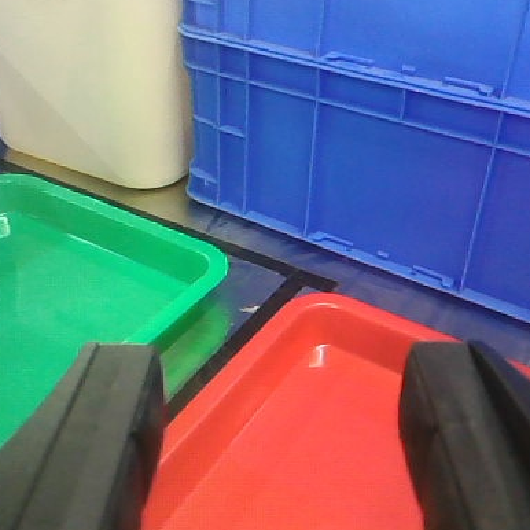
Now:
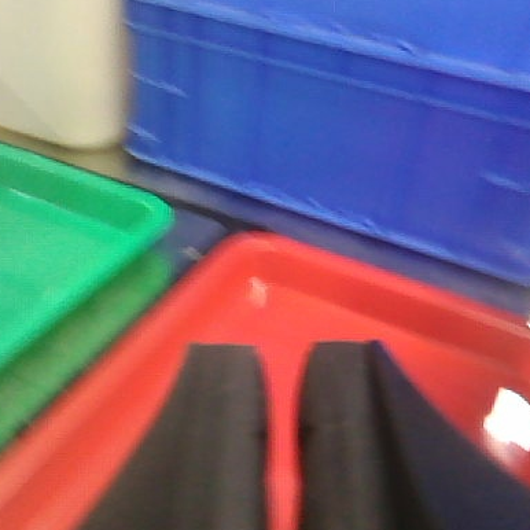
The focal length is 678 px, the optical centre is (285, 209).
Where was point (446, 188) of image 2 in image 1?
[529, 242]
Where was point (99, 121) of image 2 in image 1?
[159, 161]
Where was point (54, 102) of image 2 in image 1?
[114, 143]
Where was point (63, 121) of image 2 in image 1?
[124, 162]
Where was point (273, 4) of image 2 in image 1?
[339, 45]
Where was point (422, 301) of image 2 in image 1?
hidden
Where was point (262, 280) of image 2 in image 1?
[326, 341]
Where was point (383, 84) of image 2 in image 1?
[458, 129]
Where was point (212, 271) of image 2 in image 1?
[271, 333]
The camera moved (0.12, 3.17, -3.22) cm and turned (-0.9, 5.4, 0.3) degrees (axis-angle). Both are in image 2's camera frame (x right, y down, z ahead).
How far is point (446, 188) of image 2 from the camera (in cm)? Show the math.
Same point in image 1: (529, 242)
Lens distortion: small
Corrected for the turn = (529, 242) rotated by (0.9, -5.4, -0.3) degrees = (459, 229)
Disparity in y = 229 - 188 = 41 px
Pixels from centre = 229 - 209 = 20 px
Depth = (focal length × move down - pixels from centre × move ahead) / disparity = (678 × 3.17 - 20 × (-3.22)) / 41 = (2149.26 - (-64.4)) / 41 = 2213.66 / 41 = 54.0 cm
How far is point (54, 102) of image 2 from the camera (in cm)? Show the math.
Same point in image 1: (114, 143)
Lens distortion: small
Corrected for the turn = (114, 143) rotated by (0.9, -5.4, -0.3) degrees = (43, 131)
Disparity in y = 131 - 102 = 29 px
Pixels from centre = 131 - 209 = -78 px
Depth = (focal length × move down - pixels from centre × move ahead) / disparity = (678 × 3.17 - (-78) × (-3.22)) / 29 = (2149.26 - 251.16) / 29 = 1898.1 / 29 = 65.5 cm
